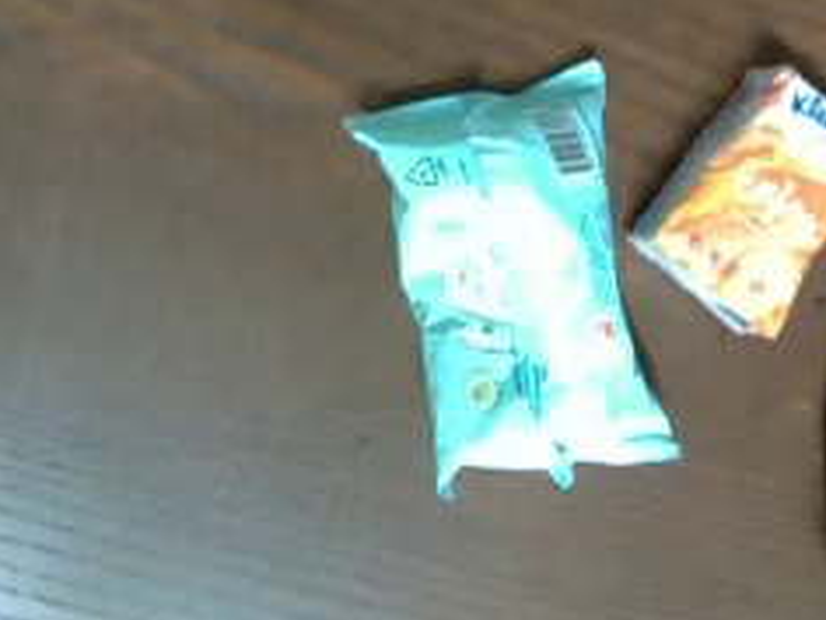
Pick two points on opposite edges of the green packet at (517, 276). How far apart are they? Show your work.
True size ≈ 12.4 cm
Endpoints: (474, 95), (568, 483)
Size in pixels = sqrt((568 - 474)^2 + (483 - 95)^2) = 399 px
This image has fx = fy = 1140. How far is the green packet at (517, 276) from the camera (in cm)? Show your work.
Depth = focal length * true size / size in pixels = 1140 * 12.4 / 399 = 35.4 cm
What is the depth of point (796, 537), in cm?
38.3
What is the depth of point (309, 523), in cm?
35.5
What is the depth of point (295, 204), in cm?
35.9
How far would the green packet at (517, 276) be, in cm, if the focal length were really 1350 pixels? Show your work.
Depth = focal length * true size / size in pixels = 1350 * 12.4 / 399 = 42.0 cm
